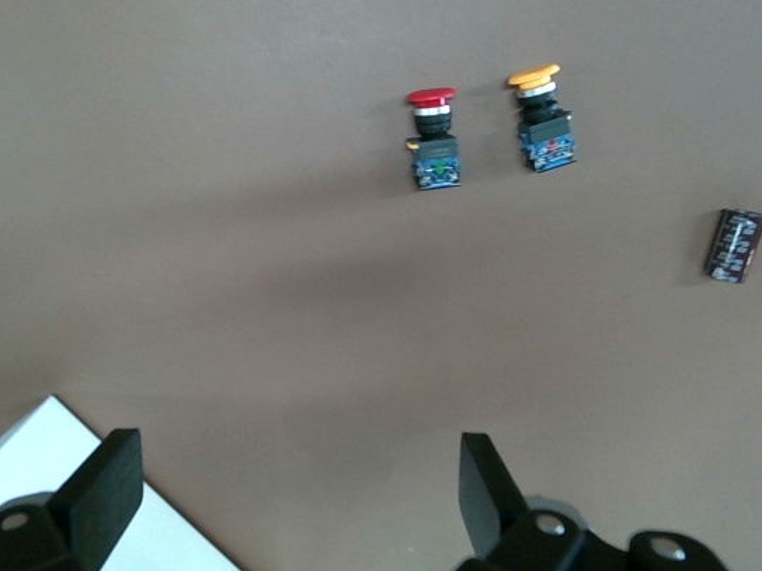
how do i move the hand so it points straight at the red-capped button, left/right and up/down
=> 8.8 cm right and 14.8 cm up
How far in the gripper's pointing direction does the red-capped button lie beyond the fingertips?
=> 27.8 cm
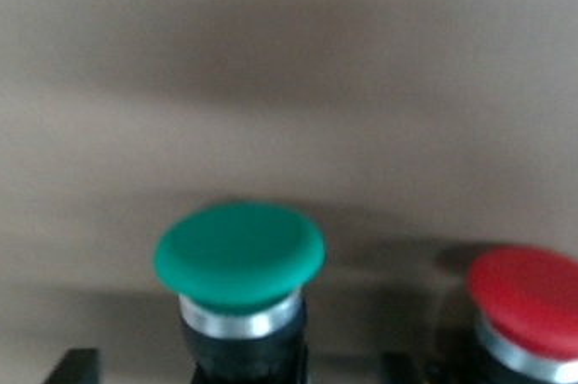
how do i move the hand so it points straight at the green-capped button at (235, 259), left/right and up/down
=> 0.1 cm left and 3.6 cm up
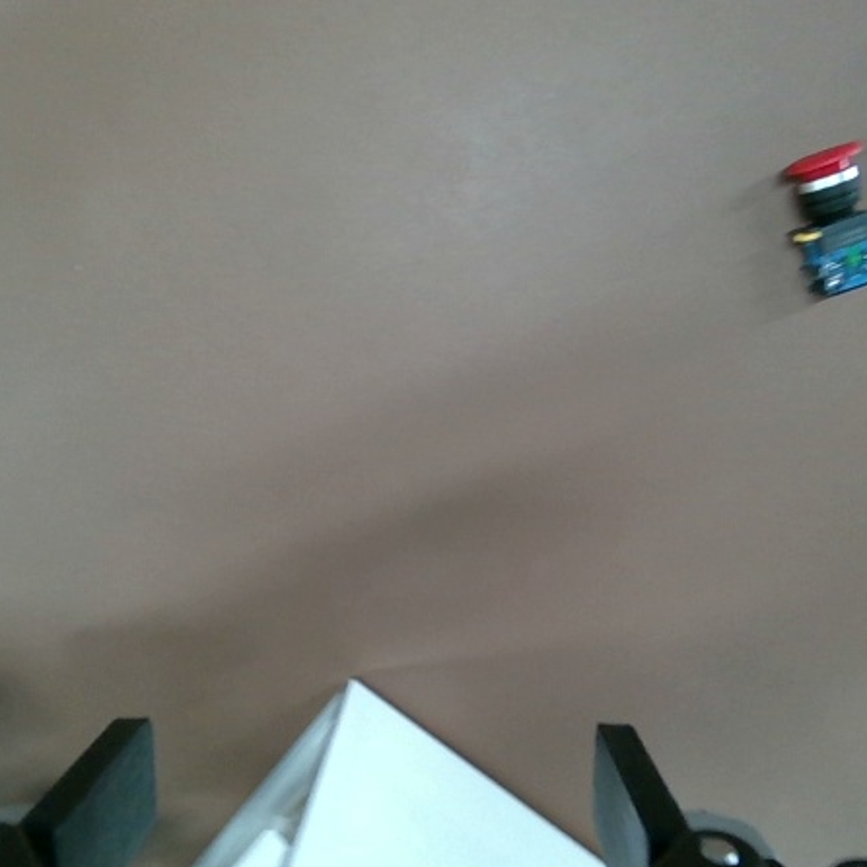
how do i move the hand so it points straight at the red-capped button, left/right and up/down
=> 23.6 cm right and 20.0 cm up
